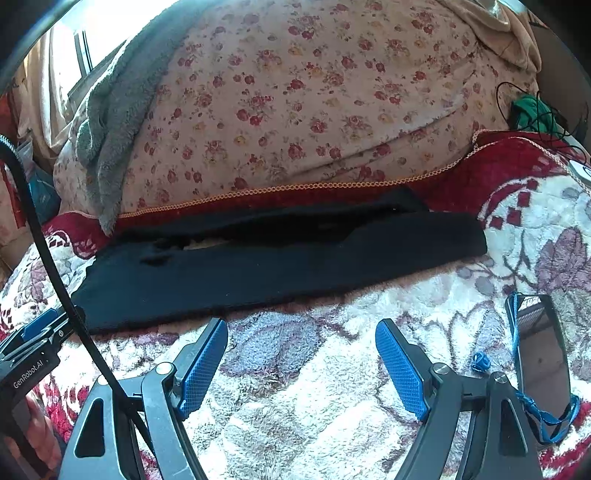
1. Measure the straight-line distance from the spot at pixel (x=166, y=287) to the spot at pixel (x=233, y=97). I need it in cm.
roughly 36.5 cm
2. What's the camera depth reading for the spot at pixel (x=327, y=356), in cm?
roughly 16.0 cm
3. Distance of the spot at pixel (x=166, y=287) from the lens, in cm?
roughly 23.2 cm
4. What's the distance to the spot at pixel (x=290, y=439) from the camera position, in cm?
roughly 11.9 cm
